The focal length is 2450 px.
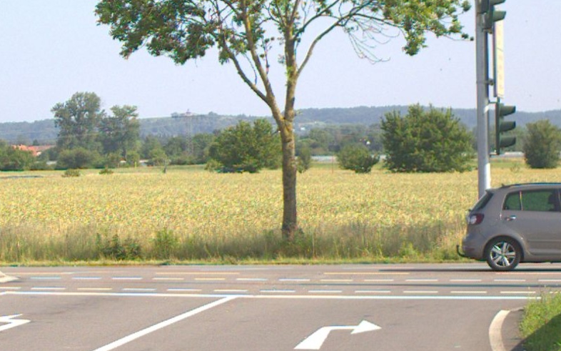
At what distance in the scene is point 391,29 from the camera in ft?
207

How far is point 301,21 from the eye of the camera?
65.0 meters

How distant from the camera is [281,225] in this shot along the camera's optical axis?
71824mm

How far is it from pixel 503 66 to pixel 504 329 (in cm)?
2798

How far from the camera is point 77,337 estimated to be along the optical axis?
2534cm

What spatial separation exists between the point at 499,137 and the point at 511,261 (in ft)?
37.1

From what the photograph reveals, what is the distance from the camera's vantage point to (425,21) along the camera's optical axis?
65506 mm

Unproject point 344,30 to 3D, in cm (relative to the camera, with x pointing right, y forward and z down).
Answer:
(167, 6446, -377)

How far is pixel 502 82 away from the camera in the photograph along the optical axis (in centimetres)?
5509

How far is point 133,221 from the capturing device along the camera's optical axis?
70.2 meters

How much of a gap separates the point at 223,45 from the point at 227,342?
143 feet

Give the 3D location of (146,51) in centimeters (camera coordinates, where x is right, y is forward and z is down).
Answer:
(-360, 6591, -331)

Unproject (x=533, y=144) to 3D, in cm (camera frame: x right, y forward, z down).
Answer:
(564, 5510, -68)

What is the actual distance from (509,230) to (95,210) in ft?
118

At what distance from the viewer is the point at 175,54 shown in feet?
219

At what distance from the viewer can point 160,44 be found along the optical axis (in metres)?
65.6

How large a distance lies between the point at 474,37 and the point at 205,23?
24.3 feet
